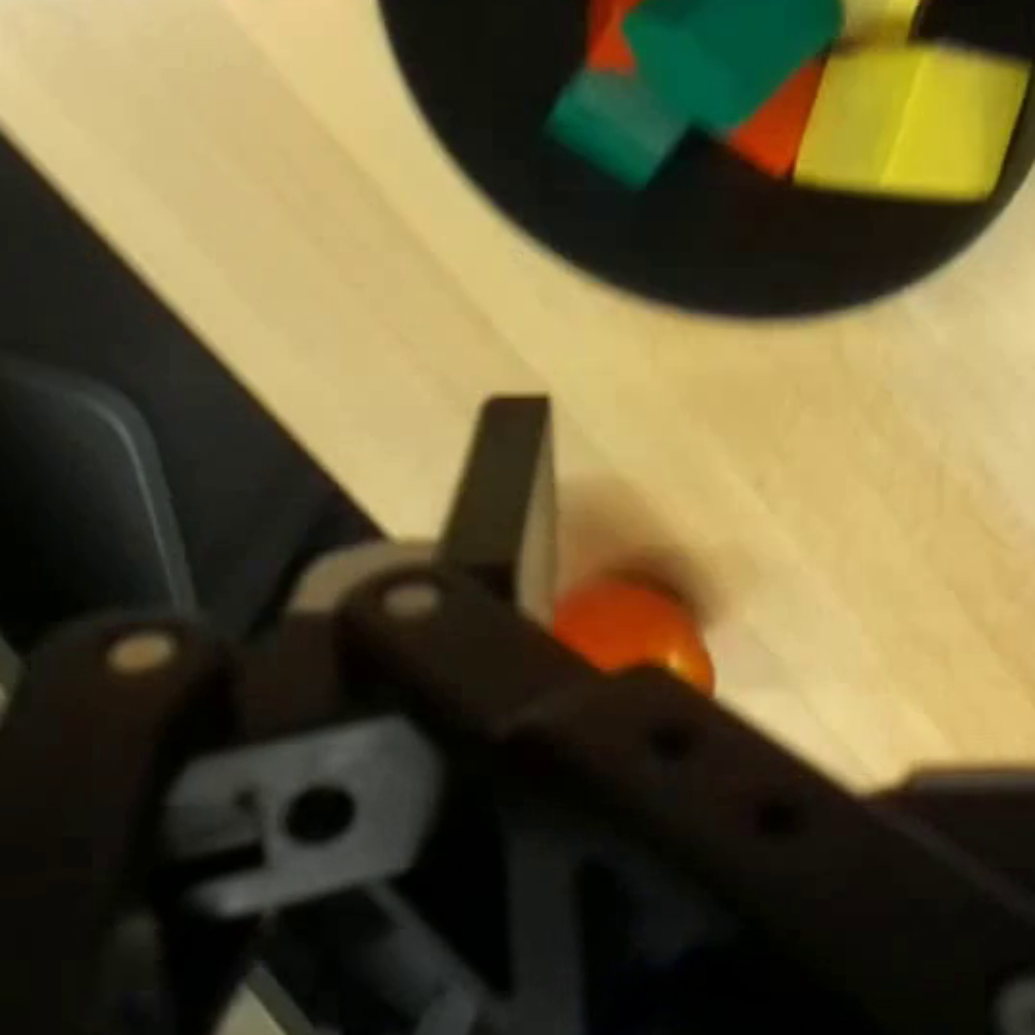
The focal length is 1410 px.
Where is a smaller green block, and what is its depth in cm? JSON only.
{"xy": [608, 118], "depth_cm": 38.2}
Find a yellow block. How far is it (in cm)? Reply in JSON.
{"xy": [916, 104], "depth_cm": 34.0}
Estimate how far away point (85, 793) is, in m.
0.09
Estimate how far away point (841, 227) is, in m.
0.39
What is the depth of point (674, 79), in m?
0.35
